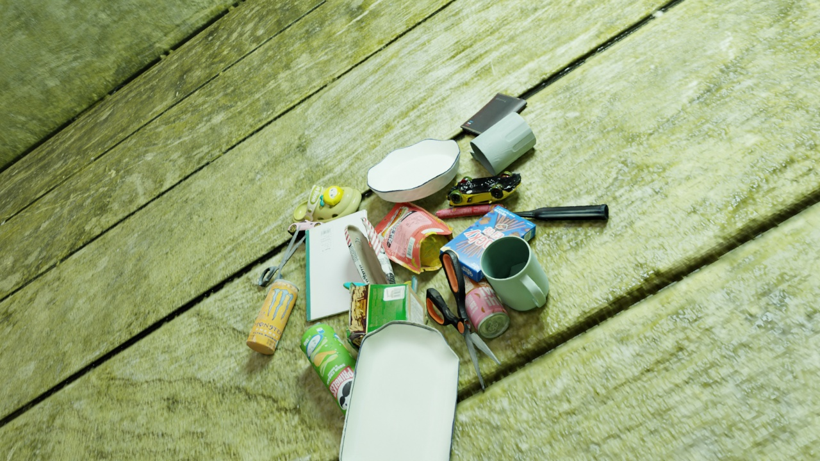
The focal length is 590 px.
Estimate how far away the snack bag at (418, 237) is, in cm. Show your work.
Edges: (375, 227), (441, 264)
Physical size parallel to the image plane ≈ 14.8 cm
Size in the image = sqrt((441 - 375)^2 + (264 - 227)^2) = 76 px
Depth = focal length * physical size / size in the image = 590 * 14.8 / 76 = 114.9 cm
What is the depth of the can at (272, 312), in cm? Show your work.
Edges: (287, 280), (257, 352)
Physical size parallel to the image plane ≈ 15.6 cm
Size in the image = sqrt((287 - 257)^2 + (352 - 280)^2) = 78 px
Depth = focal length * physical size / size in the image = 590 * 15.6 / 78 = 118.0 cm
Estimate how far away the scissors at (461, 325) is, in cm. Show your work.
Edges: (446, 250), (483, 388)
Physical size parallel to the image plane ≈ 23.0 cm
Size in the image = sqrt((483 - 446)^2 + (388 - 250)^2) = 143 px
Depth = focal length * physical size / size in the image = 590 * 23.0 / 143 = 94.9 cm
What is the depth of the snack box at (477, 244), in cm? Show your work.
Edges: (464, 273), (529, 220)
Physical size parallel to the image plane ≈ 14.4 cm
Size in the image = sqrt((529 - 464)^2 + (273 - 220)^2) = 84 px
Depth = focal length * physical size / size in the image = 590 * 14.4 / 84 = 101.1 cm
